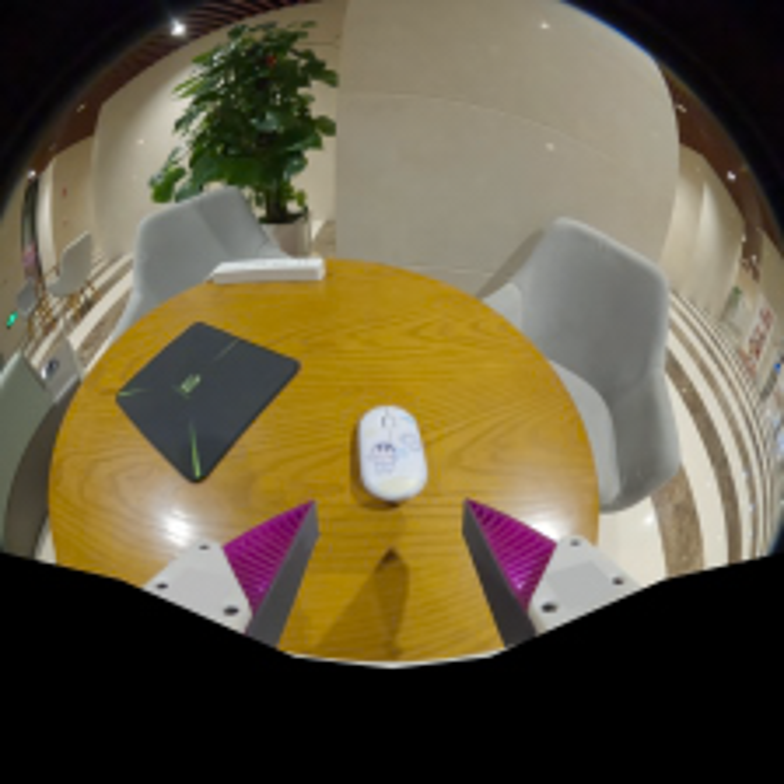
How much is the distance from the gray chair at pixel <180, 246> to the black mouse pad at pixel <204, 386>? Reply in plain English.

The vector from the gray chair at pixel <180, 246> to the black mouse pad at pixel <204, 386> has a length of 93 cm.

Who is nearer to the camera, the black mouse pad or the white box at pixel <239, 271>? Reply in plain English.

The nearer to the camera, of the black mouse pad and the white box at pixel <239, 271>, is the black mouse pad.

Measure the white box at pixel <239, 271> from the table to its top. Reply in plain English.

The white box at pixel <239, 271> stands 3 cm high.

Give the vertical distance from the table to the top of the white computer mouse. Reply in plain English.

The top of the white computer mouse is 3 cm above the table.

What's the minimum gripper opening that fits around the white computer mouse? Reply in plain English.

The white computer mouse measures 6 cm across.

